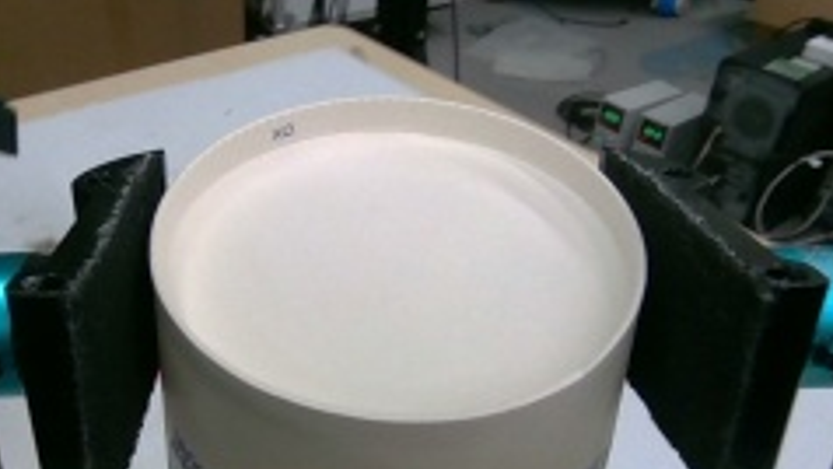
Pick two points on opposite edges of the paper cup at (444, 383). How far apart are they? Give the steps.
Real span: about 5.1 cm
Edges: (162, 383), (621, 383)
Span in pixels = 621 - 162 = 459 px
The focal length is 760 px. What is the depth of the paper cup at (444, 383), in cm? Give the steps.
Depth = focal length * real span / span in pixels = 760 * 5.1 / 459 = 8.4 cm
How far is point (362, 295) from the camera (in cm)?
8.3
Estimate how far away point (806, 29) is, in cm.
157.6
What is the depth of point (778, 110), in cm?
143.3
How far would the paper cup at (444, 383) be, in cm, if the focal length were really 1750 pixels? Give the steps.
Depth = focal length * real span / span in pixels = 1750 * 5.1 / 459 = 19.4 cm
